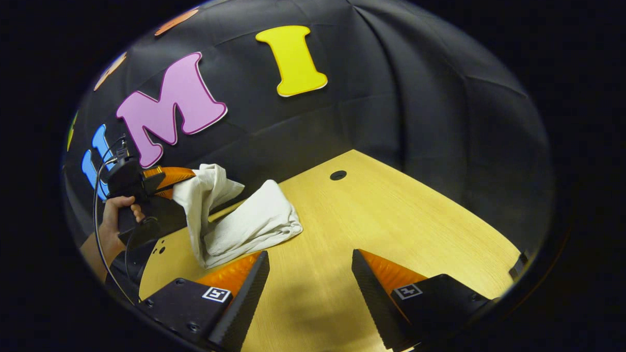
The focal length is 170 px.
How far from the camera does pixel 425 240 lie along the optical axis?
0.207m

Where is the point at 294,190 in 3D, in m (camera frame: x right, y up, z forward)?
(-0.059, -0.052, 0.521)

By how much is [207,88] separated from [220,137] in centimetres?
18.8

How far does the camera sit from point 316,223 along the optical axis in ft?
1.179

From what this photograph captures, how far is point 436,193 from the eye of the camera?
27.9 cm

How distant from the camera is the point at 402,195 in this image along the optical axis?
32.4 centimetres

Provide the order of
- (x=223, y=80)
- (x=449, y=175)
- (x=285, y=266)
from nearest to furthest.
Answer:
(x=285, y=266) < (x=223, y=80) < (x=449, y=175)

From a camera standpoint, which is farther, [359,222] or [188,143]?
[188,143]

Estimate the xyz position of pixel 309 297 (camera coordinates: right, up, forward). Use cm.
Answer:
(-0.3, -21.8, 19.6)

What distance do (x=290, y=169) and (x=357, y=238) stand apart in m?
0.379

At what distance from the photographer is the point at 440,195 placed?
10.52 inches

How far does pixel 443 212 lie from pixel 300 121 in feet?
1.609

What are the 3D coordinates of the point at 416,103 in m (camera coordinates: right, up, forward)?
(0.384, 0.306, 0.468)

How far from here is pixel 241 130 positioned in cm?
45.2

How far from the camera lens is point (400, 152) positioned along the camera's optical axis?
23.92 inches

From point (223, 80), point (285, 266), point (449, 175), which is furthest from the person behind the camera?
point (449, 175)

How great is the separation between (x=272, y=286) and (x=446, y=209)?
0.367 metres

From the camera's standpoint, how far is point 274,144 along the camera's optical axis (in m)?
0.516

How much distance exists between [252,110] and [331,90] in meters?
0.281

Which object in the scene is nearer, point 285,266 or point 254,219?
point 285,266

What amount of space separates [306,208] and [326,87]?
45.4cm

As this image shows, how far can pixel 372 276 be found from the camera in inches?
3.52
